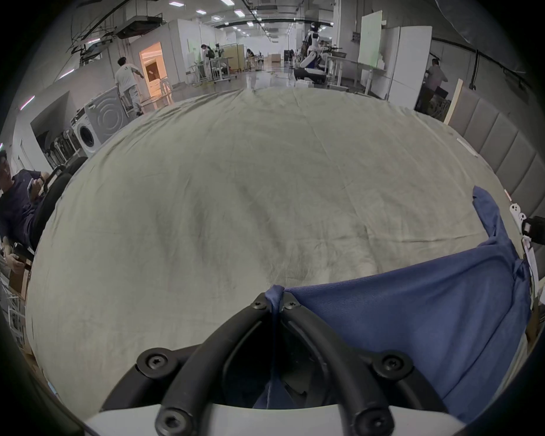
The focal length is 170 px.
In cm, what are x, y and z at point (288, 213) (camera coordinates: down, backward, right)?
(-0.5, -18.0, 1.8)

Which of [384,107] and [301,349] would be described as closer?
[301,349]

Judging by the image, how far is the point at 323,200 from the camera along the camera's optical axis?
19.0 centimetres

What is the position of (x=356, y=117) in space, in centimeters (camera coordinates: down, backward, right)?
(-28.0, -37.0, 23.0)

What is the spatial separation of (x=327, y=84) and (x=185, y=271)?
13.822ft

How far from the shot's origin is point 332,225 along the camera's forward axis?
0.169 metres

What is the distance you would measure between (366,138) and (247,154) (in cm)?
25.2

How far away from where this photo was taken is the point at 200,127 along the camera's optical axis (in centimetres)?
34.4

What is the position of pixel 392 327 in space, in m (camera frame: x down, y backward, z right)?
(0.095, -0.100, 0.104)

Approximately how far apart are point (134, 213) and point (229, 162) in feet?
0.543

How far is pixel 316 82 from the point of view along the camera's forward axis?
280.7 cm

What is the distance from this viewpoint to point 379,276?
0.397ft

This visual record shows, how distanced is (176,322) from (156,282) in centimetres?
4.8

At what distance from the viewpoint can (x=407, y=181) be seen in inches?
8.36

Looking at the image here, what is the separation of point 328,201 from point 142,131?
0.632 metres

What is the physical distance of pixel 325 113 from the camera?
37.0cm

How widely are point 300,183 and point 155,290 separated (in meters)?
0.206

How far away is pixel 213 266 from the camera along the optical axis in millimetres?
147

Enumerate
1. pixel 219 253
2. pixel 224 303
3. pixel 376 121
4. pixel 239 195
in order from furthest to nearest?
pixel 376 121
pixel 239 195
pixel 219 253
pixel 224 303

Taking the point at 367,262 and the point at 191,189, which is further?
the point at 191,189

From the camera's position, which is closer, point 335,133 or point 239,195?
point 239,195

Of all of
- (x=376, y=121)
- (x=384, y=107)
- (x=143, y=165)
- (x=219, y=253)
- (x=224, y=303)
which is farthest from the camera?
(x=384, y=107)

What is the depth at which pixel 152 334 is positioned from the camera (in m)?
0.104
